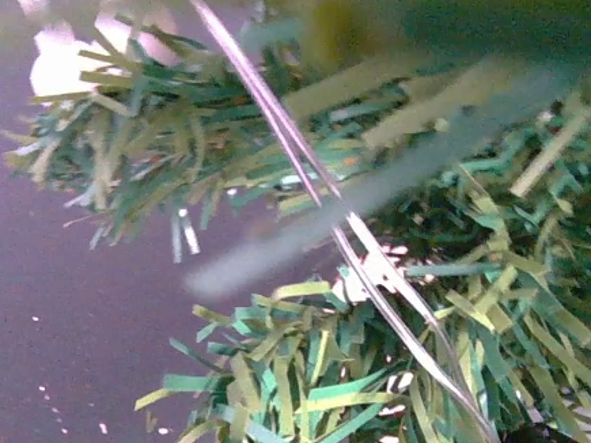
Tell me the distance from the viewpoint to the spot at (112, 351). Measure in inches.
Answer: 11.1
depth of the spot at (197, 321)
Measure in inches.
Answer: 11.6
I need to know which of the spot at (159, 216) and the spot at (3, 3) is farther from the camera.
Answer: spot at (3, 3)
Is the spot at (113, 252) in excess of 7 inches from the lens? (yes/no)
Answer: yes
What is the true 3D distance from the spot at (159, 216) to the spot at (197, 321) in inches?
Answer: 2.9
